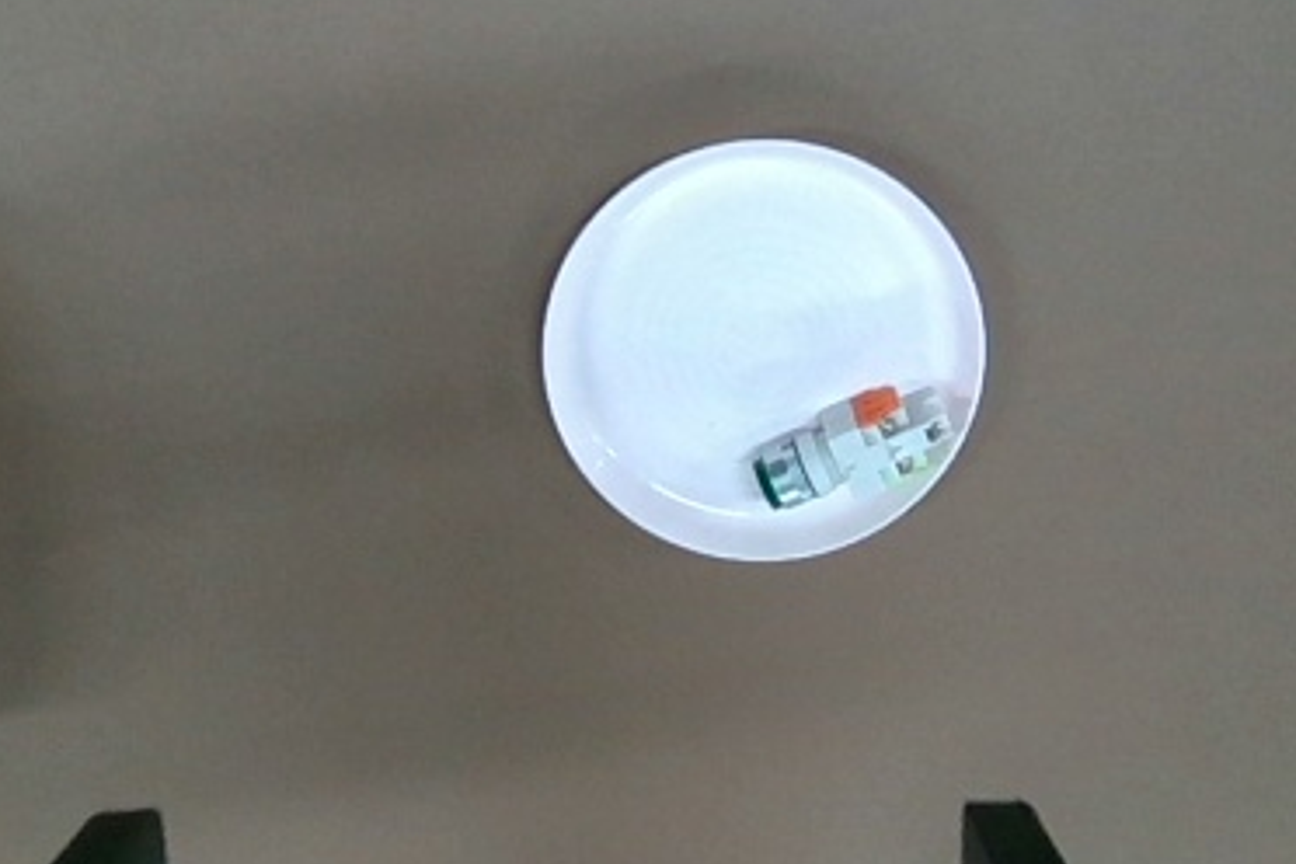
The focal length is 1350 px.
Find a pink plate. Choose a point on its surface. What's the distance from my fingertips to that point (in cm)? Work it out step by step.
Where the fingertips would meet: at (566, 830), depth ≈ 16.4 cm
Pink plate: at (719, 318), depth ≈ 57.5 cm
Ahead = object depth − fingertip depth = 57.5 − 16.4 = 41.1 cm
Right of the fingertips ≈ 3.8 cm
Down from the fingertips ≈ -6.9 cm
Total distance = √(ahead² + right² + down²) = √(41.1² + 3.8² + (-6.9)²) = 41.8 cm
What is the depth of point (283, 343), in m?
0.591
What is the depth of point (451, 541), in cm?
61.5
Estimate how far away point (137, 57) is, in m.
0.558
